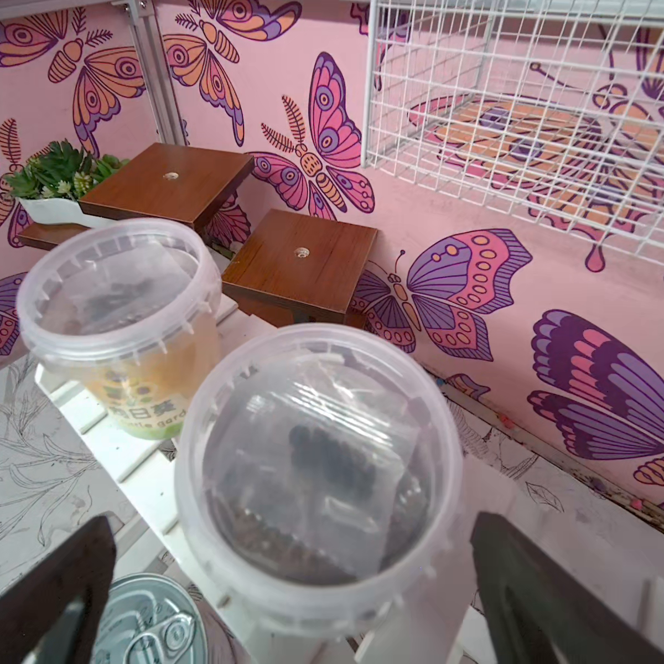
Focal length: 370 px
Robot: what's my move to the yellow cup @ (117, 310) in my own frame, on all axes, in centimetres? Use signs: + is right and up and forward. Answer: -6.2, +3.5, +5.5
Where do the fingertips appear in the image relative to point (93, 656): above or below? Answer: above
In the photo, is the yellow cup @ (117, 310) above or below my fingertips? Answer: above
